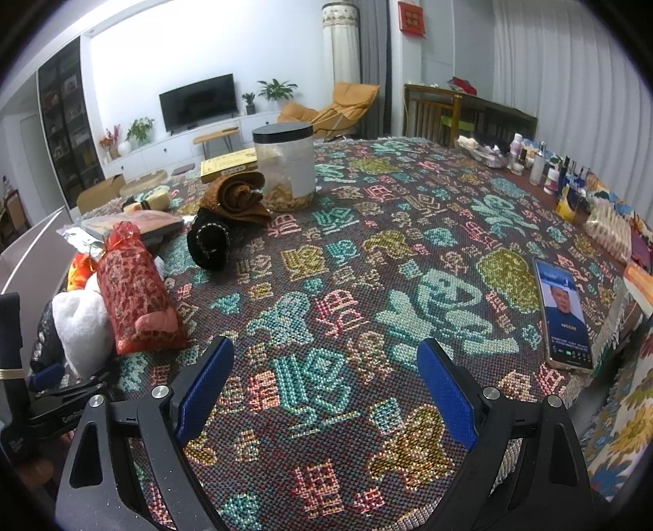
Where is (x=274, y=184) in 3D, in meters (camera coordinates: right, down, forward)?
(-0.069, -0.123, 0.339)

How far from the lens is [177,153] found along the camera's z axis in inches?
91.59

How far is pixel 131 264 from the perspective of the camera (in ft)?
0.56

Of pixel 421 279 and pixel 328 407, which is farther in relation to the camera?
pixel 421 279

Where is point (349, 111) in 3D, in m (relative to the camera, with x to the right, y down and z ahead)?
(0.228, -1.389, 1.883)

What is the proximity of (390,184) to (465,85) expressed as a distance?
2348 mm

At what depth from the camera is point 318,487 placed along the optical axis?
116 mm

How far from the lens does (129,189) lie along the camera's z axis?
2067 millimetres

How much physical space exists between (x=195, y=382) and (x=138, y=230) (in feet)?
0.69

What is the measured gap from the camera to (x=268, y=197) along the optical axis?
0.36 meters

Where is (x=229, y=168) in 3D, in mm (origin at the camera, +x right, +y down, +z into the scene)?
(-209, -226, 504)

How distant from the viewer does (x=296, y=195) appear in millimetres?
351

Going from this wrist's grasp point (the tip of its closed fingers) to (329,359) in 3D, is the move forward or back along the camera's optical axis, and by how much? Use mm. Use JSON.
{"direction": "forward", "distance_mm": 60}

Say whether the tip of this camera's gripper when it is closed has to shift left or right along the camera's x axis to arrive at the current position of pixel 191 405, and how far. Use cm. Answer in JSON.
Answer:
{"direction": "left", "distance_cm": 4.3}

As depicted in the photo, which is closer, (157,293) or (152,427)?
(152,427)

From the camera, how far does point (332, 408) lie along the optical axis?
0.517ft

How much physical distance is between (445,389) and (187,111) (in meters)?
3.23

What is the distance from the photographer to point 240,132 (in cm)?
241.5

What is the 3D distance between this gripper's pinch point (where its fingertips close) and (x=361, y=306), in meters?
0.10

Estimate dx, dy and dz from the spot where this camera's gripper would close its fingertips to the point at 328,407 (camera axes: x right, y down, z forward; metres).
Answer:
(0.003, 0.059, 0.029)

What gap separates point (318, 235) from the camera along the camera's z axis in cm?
31.4

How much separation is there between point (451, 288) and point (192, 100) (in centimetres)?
314.5

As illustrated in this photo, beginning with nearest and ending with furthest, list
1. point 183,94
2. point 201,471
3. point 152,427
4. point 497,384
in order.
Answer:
1. point 152,427
2. point 201,471
3. point 497,384
4. point 183,94

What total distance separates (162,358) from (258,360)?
0.321 feet

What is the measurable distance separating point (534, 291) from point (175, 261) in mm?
454

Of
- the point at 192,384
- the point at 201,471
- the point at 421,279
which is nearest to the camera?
the point at 192,384

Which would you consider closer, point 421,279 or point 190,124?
point 421,279
